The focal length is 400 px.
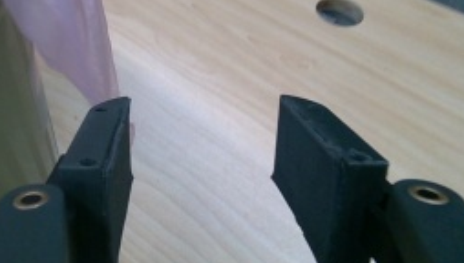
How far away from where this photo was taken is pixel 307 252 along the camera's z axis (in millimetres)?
282

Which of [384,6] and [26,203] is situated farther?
[384,6]

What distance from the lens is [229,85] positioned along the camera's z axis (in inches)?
14.13

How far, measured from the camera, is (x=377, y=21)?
43.3 cm

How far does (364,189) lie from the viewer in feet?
0.253

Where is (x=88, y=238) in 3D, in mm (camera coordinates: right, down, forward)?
(-27, 20, 72)

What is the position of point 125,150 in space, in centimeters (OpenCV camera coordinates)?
(-2.5, 0.4, 9.0)

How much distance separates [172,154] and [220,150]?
0.038 meters

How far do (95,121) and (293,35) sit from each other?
346 mm

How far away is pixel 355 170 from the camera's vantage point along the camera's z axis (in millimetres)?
75

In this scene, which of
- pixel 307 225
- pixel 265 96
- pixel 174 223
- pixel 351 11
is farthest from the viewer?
pixel 351 11

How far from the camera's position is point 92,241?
0.073 meters

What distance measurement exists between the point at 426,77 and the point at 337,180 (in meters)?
0.358

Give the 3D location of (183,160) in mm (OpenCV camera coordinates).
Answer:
(-38, 22, 309)

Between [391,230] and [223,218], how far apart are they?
0.728ft

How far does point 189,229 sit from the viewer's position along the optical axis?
0.279 m

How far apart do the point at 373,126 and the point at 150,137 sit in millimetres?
185

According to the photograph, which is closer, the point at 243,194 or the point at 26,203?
the point at 26,203

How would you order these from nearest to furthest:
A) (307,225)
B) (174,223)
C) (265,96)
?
(307,225) < (174,223) < (265,96)

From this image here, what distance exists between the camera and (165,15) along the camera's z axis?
40.4 centimetres

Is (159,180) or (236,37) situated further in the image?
(236,37)

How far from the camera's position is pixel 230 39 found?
1.293 feet

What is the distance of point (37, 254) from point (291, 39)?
14.86 inches
